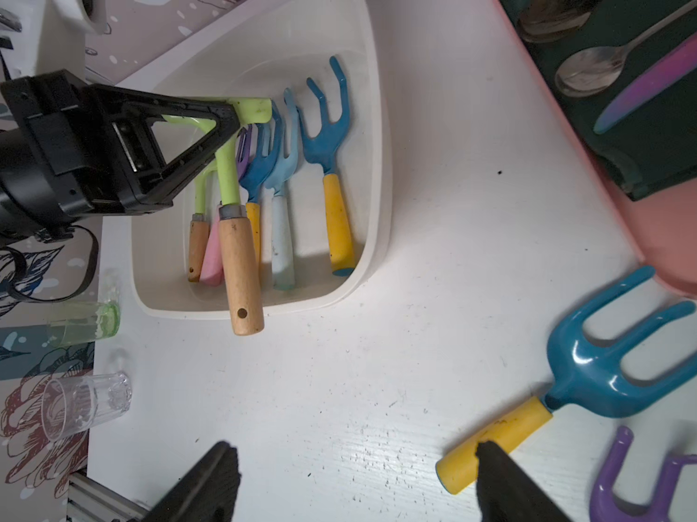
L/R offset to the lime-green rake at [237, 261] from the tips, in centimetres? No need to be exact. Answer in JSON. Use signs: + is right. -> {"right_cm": -8}
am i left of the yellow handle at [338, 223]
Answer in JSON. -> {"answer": false}
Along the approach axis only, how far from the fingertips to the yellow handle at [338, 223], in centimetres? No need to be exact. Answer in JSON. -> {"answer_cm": 25}
